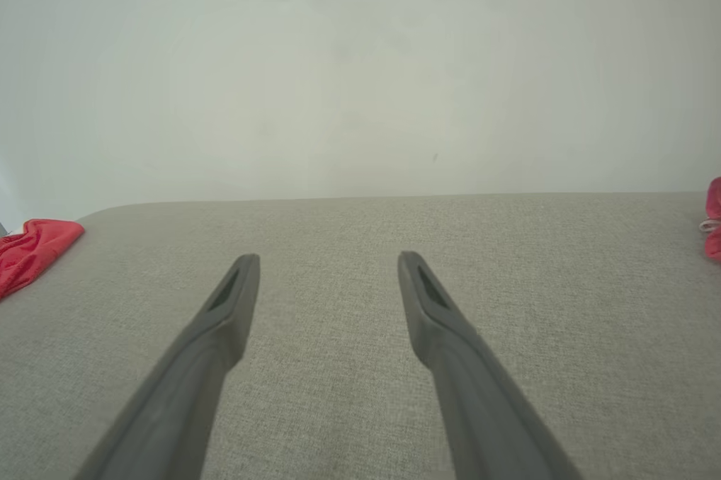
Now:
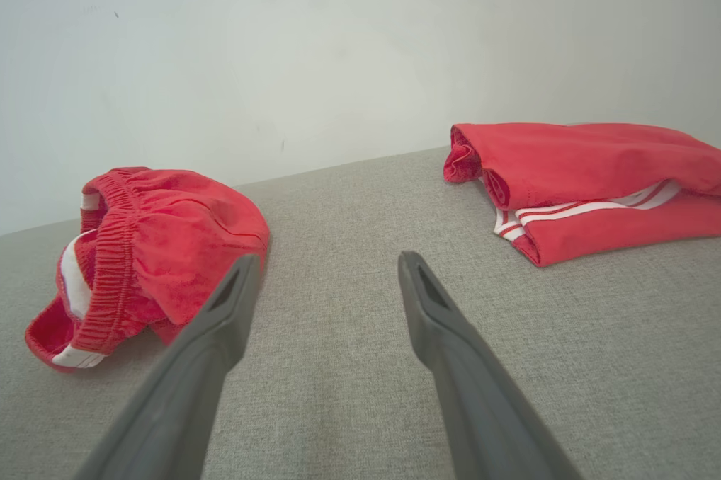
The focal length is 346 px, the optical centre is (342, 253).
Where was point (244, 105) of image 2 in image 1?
[402, 107]
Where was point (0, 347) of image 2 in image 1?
[132, 352]
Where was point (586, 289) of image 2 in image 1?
out of view
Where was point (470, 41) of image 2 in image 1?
[712, 62]
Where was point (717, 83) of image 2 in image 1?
out of view
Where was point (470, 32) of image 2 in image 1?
[715, 51]
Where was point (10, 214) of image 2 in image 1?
[152, 184]
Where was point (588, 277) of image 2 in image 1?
out of view
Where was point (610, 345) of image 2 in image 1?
out of view
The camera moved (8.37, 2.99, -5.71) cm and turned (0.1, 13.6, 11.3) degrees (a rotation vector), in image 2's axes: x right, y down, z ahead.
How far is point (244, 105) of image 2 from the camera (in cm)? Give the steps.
Same point in image 1: (402, 107)
Lens distortion: small
Corrected for the turn = (402, 107) rotated by (-0.1, -13.6, -11.3) degrees = (290, 107)
Disparity in x = 290 - 244 = 46 px
Pixels from centre = 290 - 342 = -52 px
Depth = (focal length · move right - pixels from centre · move ahead) / disparity = (346 · 8.37 - (-52) · (-5.71)) / 46 = (2896.02 - 296.92) / 46 = 2599.1 / 46 = 56.5 cm
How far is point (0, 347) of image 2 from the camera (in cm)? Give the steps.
Same point in image 1: (132, 352)
Lens distortion: too large to triangulate
Estimated depth ≈ 25.9 cm
